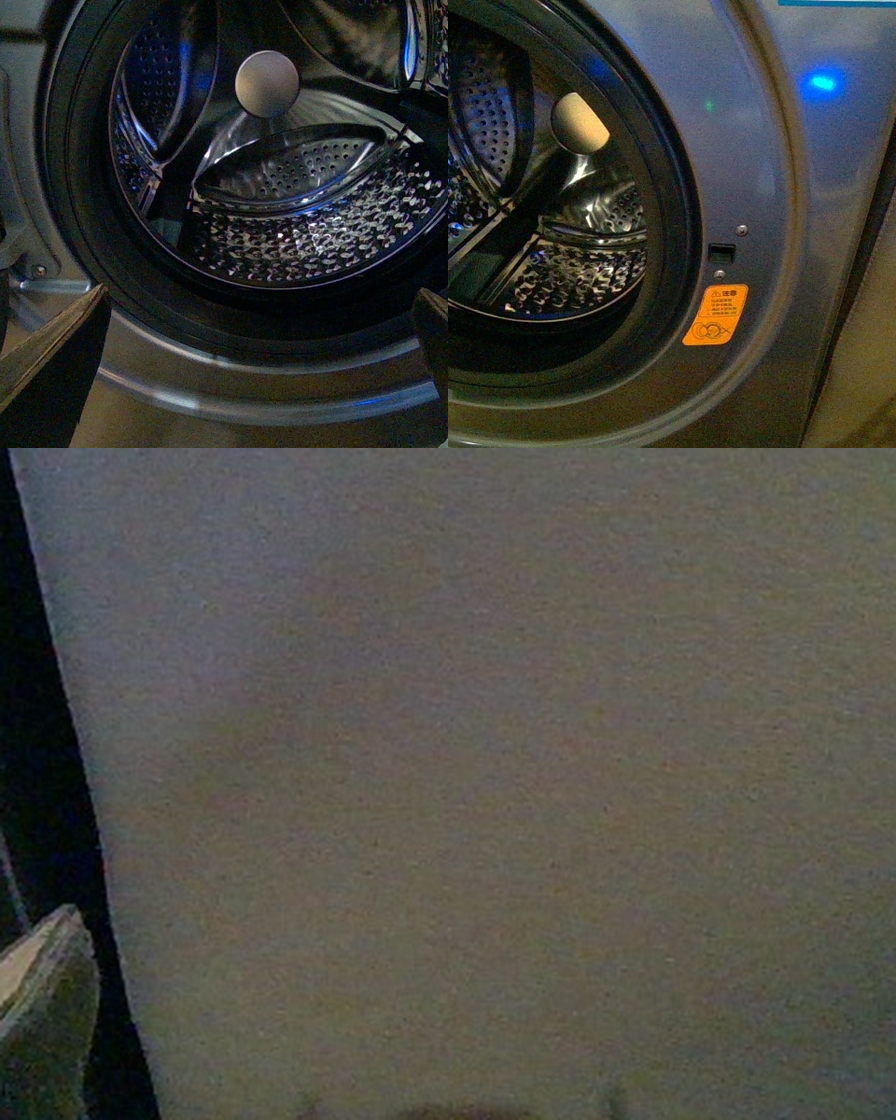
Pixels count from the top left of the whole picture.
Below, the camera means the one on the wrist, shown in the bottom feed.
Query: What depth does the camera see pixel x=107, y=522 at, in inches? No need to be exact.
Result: Maybe 9 inches.
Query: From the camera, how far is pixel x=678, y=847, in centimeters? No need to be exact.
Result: 28 centimeters.
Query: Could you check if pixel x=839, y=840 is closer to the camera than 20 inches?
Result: Yes
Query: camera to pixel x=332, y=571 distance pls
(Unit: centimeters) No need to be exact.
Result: 23 centimeters or so.
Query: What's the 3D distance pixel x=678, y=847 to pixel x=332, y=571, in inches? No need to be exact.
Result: Roughly 5 inches.
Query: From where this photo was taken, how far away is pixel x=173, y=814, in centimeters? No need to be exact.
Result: It's 27 centimeters away.
